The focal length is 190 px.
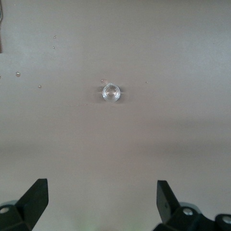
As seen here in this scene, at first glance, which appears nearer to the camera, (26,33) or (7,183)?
(26,33)

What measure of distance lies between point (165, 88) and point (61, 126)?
1.128 feet

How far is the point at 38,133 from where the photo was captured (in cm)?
58.9

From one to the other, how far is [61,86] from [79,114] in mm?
99

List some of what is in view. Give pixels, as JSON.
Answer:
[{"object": "glass", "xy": [111, 92]}]

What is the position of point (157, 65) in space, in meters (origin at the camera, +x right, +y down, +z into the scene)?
(0.125, -0.148, 0.554)

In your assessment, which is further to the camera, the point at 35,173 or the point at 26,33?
the point at 35,173

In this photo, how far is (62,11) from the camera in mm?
519

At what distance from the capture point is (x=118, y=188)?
24.96 inches

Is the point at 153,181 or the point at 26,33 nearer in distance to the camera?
the point at 26,33

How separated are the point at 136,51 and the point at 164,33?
0.096 meters

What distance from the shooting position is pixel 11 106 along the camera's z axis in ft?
1.869

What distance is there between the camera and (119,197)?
2.102 feet

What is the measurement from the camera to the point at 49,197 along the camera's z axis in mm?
635

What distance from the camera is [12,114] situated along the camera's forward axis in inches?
22.63

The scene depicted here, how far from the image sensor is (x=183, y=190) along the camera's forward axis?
25.18 inches

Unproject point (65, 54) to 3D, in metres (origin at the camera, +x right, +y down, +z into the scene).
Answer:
(-0.145, -0.178, 0.542)

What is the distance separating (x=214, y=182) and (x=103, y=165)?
387 mm
